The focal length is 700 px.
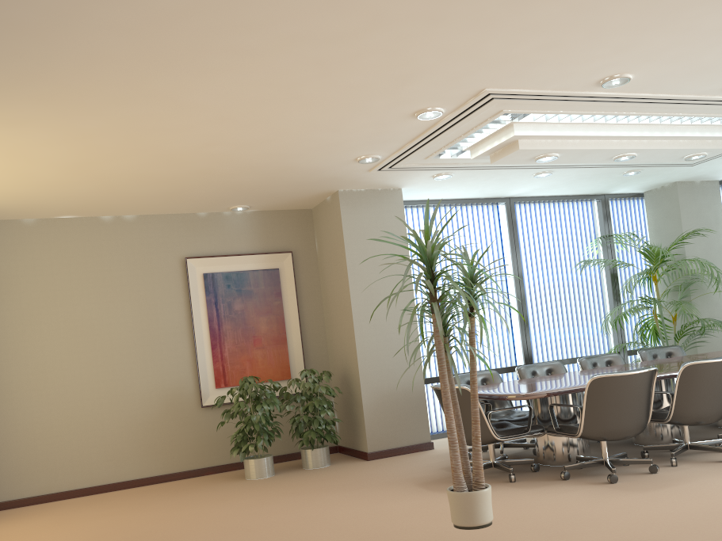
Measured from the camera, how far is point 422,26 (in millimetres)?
4121

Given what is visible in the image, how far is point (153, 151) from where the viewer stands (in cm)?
576

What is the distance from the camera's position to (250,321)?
27.0ft

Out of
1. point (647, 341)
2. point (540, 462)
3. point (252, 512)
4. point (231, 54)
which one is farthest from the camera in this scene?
point (647, 341)

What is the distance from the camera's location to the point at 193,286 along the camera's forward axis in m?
8.04

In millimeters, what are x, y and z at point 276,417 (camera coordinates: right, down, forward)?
(-939, 1630, 7607)

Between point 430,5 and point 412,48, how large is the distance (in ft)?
1.75

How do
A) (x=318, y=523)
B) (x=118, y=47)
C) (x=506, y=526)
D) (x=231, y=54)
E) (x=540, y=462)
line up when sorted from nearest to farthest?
(x=118, y=47)
(x=231, y=54)
(x=506, y=526)
(x=318, y=523)
(x=540, y=462)

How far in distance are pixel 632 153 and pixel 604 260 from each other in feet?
8.53

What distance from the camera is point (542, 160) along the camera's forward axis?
22.2ft

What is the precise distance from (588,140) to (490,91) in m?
1.82

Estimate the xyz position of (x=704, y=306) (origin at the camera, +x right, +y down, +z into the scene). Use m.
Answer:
(4.75, 0.50, 9.80)

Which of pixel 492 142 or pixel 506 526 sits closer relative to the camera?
pixel 506 526

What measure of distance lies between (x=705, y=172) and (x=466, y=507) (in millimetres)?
7409

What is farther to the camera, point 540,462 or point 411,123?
point 540,462

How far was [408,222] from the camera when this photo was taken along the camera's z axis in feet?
29.8

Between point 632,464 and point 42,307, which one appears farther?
point 42,307

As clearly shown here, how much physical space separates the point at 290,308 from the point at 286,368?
73 centimetres

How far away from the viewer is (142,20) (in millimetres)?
3648

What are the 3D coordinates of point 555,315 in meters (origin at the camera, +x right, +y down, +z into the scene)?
(2.71, 0.63, 9.78)

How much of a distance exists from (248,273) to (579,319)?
474 centimetres

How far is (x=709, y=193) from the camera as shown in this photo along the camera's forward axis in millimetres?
10110

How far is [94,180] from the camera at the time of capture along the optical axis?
637cm
